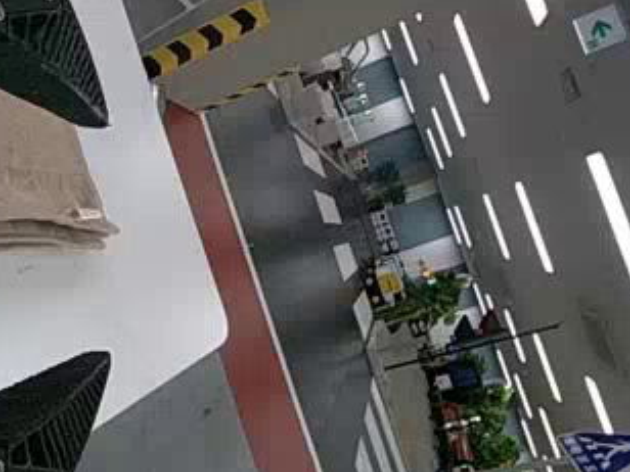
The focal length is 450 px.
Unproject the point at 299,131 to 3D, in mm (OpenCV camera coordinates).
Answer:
(-273, -1753, 7474)

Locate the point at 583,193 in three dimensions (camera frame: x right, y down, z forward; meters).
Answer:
(2.476, -0.397, 4.258)

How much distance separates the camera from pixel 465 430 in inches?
427.47

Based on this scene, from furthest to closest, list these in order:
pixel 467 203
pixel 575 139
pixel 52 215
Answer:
pixel 467 203 > pixel 575 139 > pixel 52 215

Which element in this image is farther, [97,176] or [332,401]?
[332,401]

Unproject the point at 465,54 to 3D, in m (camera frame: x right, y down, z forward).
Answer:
(2.107, -2.571, 6.402)

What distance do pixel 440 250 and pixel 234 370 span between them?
10622 millimetres

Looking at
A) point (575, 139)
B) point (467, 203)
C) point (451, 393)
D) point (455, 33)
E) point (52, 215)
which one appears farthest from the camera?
point (451, 393)

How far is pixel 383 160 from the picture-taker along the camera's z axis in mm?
12259

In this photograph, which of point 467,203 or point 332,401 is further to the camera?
point 467,203

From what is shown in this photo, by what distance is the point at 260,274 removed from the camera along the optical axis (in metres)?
3.483

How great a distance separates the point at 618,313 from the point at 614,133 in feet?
6.473

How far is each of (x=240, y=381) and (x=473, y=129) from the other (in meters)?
6.588

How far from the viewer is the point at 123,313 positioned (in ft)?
1.400

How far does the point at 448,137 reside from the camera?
9.722 m

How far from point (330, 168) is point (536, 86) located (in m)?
5.630

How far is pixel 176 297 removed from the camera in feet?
1.739

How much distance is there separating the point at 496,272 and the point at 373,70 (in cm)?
603.0

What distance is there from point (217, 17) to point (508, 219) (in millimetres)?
6425

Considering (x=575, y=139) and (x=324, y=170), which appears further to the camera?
(x=324, y=170)

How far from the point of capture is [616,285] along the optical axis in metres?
4.268

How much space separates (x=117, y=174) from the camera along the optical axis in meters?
0.493

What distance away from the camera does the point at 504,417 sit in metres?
11.634
